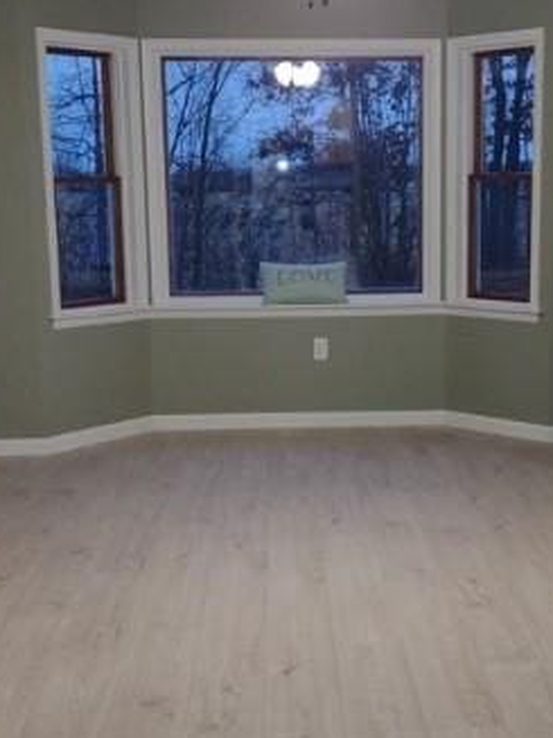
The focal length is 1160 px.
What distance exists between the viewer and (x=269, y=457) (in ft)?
20.3

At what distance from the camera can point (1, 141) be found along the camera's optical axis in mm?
6093

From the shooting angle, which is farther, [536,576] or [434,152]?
[434,152]

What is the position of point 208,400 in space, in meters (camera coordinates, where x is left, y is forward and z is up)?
(0.39, 6.82, -0.19)

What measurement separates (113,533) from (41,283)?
179 centimetres

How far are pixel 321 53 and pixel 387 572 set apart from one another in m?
3.39

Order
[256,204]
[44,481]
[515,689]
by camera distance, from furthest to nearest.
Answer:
[256,204] > [44,481] > [515,689]

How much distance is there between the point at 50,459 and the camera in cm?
622

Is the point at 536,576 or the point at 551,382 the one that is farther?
the point at 551,382

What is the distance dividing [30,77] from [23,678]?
3.53 m

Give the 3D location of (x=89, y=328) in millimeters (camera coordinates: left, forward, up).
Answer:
(1020, 6470, 221)

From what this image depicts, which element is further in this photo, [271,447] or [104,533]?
[271,447]

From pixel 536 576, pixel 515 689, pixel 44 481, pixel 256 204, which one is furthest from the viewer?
pixel 256 204

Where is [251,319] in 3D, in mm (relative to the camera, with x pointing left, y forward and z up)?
(137, 6753, 286)

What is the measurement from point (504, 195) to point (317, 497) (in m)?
2.16

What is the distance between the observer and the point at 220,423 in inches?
269

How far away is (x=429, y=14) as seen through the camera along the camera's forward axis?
21.2 feet

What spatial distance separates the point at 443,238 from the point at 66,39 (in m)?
2.32

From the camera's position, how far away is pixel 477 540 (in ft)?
15.5

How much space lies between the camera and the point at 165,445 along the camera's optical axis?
21.2ft

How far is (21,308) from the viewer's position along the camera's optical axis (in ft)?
20.3

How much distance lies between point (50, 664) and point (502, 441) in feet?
11.0

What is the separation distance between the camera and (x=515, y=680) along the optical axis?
3.39 metres
